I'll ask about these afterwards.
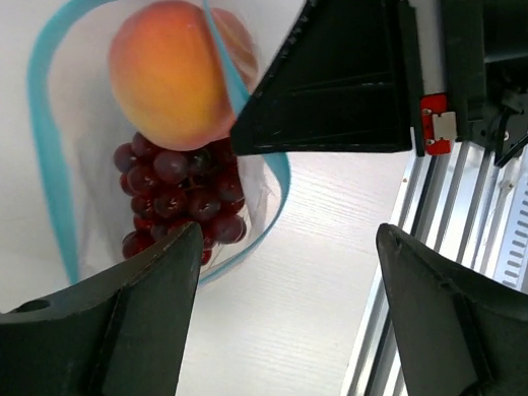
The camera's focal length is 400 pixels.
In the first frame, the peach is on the left.
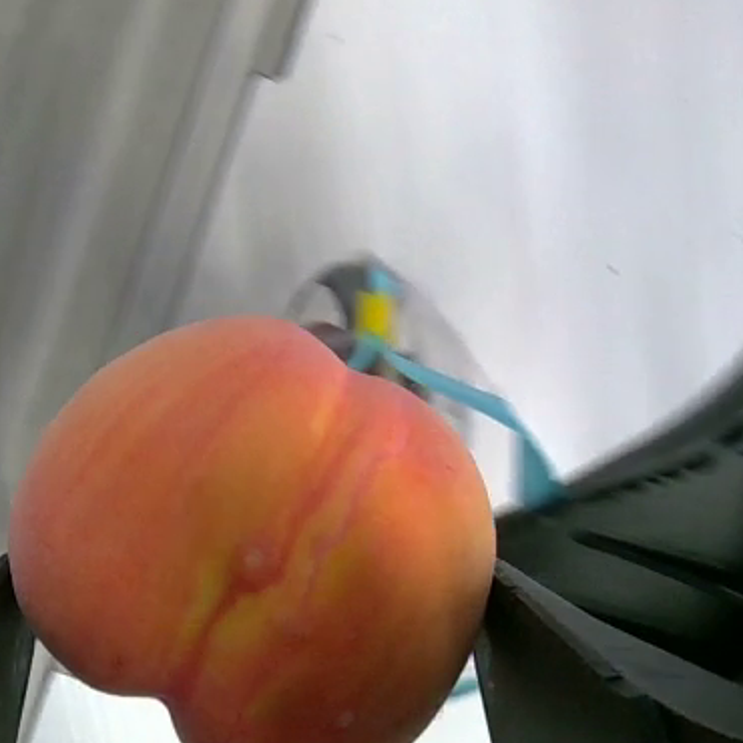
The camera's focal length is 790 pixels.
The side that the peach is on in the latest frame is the left.
